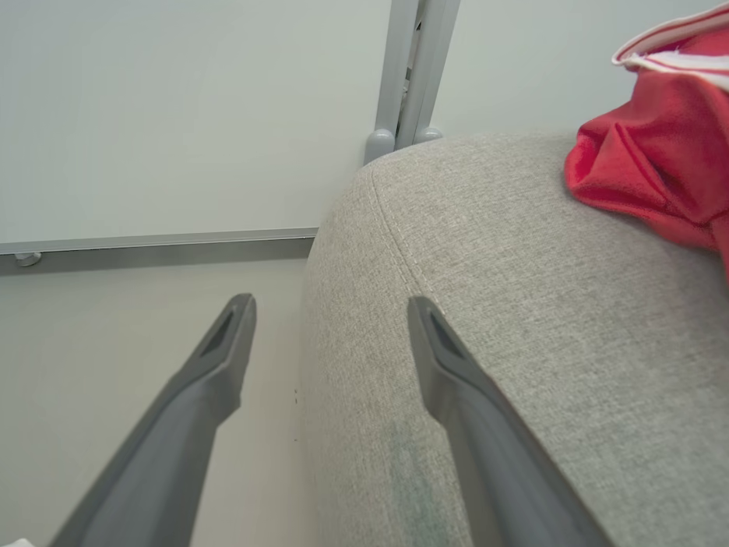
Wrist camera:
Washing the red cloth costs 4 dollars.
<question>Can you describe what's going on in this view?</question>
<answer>Two grey gripper fingers reach in from the bottom, over a rounded, fabric-covered piece of furniture in light grey. A crumpled piece of cloth lies on top of it at the right. Behind are pale panels with metal frames, above a plain light floor.</answer>
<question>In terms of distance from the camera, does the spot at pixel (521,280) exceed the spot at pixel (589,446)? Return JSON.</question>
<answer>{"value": true}</answer>
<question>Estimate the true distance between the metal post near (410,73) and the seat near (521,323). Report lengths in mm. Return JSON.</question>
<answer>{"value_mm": 420}</answer>
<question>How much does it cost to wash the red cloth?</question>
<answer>4 dollars</answer>
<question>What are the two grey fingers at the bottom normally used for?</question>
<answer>They are normally used for gripping and picking up objects.</answer>
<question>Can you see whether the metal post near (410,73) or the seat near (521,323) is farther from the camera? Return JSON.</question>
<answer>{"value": "metal post"}</answer>
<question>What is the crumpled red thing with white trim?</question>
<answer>It looks like a piece of red fabric, possibly a garment, with white edging.</answer>
